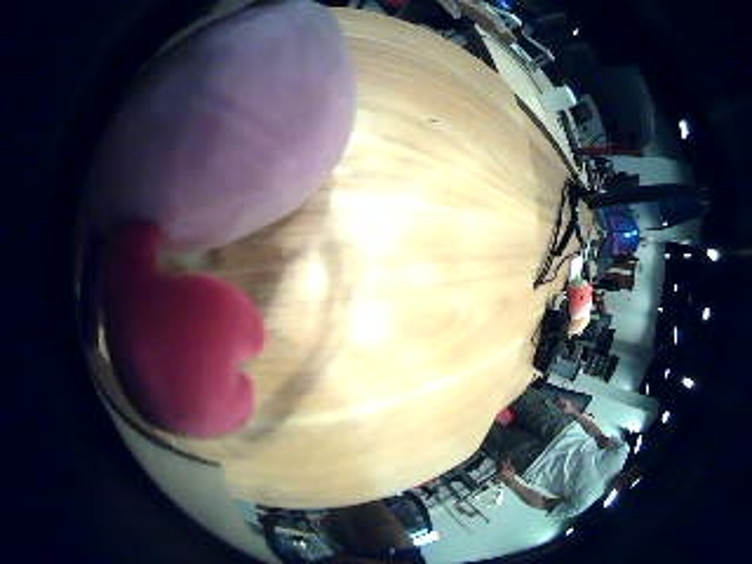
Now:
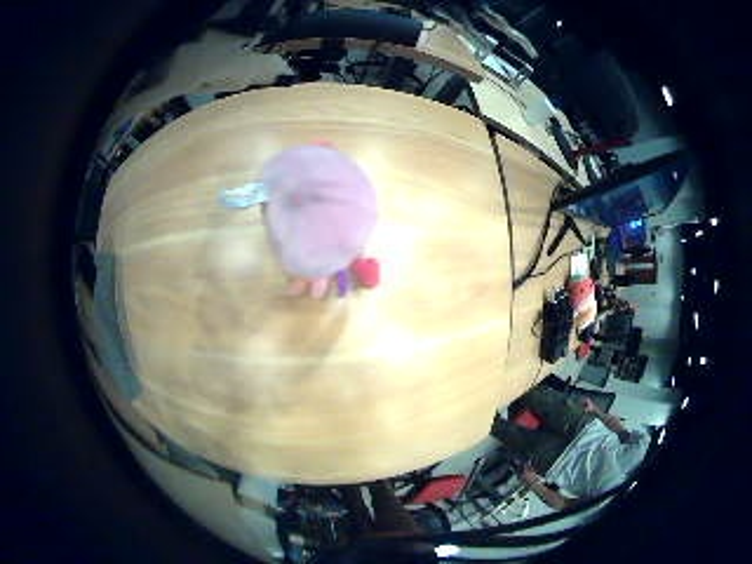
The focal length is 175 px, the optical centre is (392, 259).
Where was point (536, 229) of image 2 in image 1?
[549, 225]
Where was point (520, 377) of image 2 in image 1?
[514, 387]
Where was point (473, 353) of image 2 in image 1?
[482, 385]
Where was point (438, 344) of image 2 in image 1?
[445, 386]
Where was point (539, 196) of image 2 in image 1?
[554, 189]
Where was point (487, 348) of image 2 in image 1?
[497, 376]
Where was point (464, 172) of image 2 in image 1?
[498, 137]
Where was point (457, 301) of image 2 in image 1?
[477, 328]
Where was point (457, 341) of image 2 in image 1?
[468, 378]
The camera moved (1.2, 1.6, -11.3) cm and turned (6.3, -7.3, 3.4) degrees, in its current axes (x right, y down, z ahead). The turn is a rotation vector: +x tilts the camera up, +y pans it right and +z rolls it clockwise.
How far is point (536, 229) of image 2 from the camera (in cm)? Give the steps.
In image 1: (549, 225)
Lens distortion: too large to triangulate
Estimated depth ≈ 39.1 cm
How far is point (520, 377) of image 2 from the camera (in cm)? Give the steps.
In image 1: (514, 387)
Lens distortion: too large to triangulate
Estimated depth ≈ 36.2 cm
